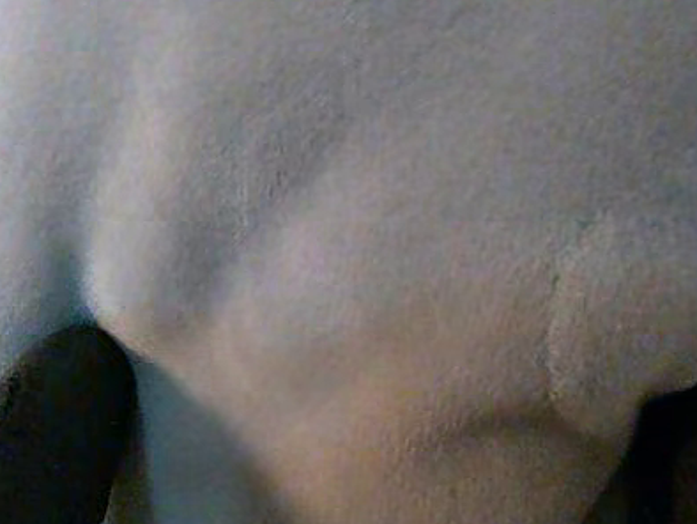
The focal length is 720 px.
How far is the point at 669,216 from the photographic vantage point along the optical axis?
0.208 feet

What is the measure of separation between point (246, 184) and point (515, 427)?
3.6 centimetres

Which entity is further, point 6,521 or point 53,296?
point 53,296

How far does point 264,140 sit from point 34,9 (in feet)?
0.12

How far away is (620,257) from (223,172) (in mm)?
39

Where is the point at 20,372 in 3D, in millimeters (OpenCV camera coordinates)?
(-38, 13, 81)

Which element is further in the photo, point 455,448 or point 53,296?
point 53,296

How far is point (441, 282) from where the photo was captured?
0.07 metres

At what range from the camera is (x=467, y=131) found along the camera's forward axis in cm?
6.6

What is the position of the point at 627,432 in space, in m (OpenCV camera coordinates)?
(0.029, 0.018, 0.076)

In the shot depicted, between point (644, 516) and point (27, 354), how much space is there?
76 mm

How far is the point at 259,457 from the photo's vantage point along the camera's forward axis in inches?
3.27

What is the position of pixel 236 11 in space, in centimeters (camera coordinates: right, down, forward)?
(-1.1, -2.4, 7.2)

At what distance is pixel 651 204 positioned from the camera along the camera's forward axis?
6.3 cm

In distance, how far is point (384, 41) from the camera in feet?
0.22

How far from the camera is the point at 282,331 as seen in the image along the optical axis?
0.08m

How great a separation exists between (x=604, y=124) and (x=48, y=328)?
72 mm

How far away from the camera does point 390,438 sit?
74mm

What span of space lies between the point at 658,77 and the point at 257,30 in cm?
3.7

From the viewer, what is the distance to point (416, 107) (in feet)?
0.22

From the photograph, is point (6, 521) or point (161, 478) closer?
point (6, 521)
